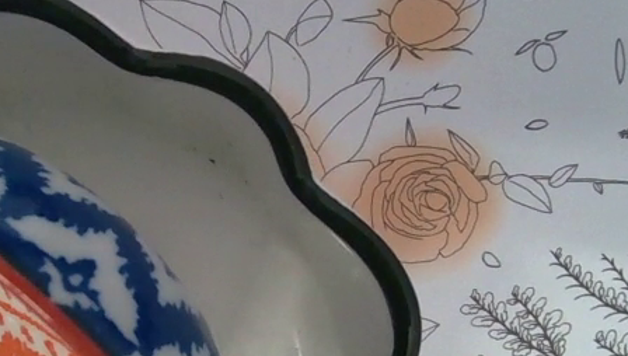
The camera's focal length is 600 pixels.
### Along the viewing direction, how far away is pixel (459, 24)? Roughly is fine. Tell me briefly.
13cm.

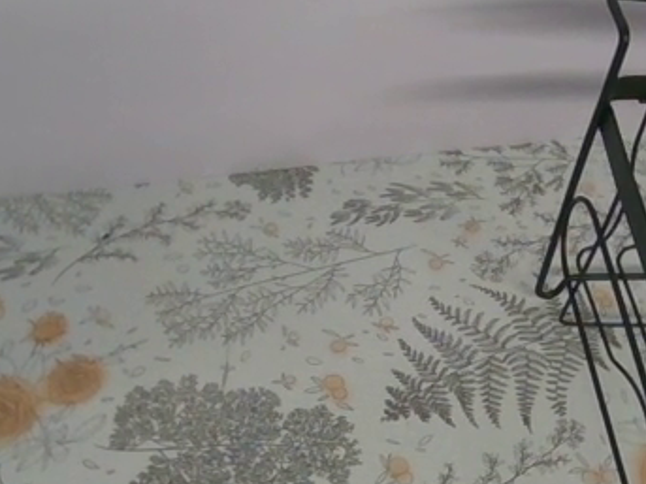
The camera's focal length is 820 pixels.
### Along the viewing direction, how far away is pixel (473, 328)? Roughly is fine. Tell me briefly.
48cm.

